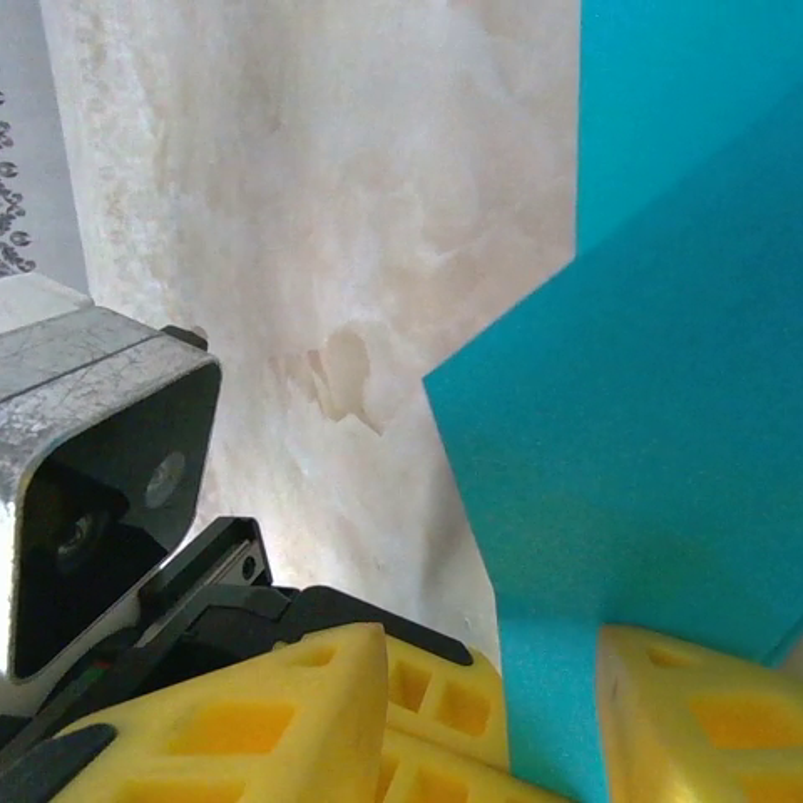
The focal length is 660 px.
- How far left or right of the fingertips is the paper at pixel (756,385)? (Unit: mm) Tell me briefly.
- Should be 28 mm right.
